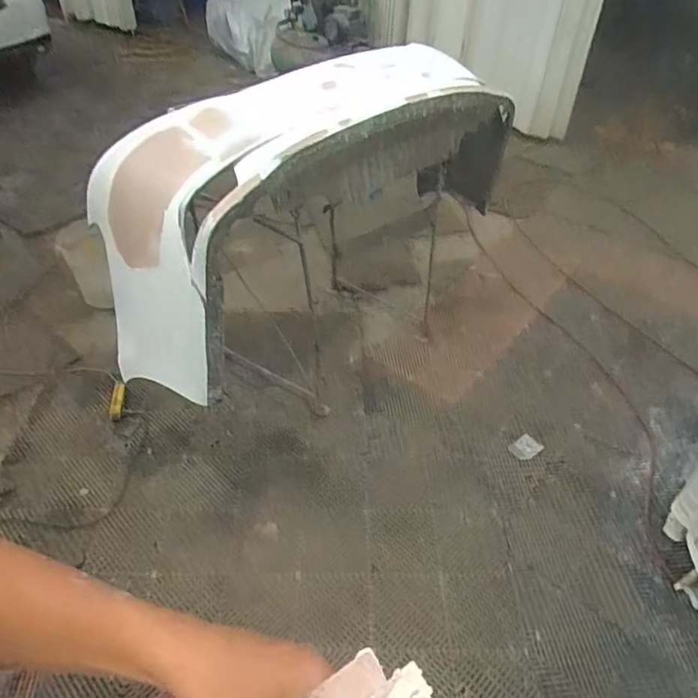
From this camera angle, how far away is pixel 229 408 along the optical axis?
2001 millimetres

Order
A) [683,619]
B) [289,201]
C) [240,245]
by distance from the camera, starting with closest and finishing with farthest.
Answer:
1. [289,201]
2. [683,619]
3. [240,245]

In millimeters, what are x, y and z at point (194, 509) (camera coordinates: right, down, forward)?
(-475, 495, 1692)

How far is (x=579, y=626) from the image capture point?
4.857 ft

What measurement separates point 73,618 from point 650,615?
5.310ft

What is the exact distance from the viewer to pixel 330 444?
6.224 ft

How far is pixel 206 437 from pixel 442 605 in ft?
3.097

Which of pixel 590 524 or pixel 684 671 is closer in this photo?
pixel 684 671

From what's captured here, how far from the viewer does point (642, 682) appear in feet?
4.578

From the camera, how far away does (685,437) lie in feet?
6.276

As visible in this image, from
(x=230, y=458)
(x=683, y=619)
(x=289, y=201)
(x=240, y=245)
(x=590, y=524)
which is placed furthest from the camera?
(x=240, y=245)

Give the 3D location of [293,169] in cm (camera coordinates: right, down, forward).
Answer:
(-13.1, -42.8, 130.9)

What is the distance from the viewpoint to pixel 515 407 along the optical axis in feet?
6.726

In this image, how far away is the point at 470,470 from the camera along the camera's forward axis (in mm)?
1840

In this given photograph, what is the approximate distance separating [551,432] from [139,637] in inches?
71.18

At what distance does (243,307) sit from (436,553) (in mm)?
1201

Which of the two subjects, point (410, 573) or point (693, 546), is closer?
point (693, 546)

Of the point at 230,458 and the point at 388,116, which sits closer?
the point at 388,116

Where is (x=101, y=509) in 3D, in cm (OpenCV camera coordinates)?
(-73.8, 47.8, 164.2)

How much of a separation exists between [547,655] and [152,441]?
134.3cm

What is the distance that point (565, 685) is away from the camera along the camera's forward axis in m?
1.370

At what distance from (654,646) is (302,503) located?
104.7 centimetres

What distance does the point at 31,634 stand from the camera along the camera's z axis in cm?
36.6
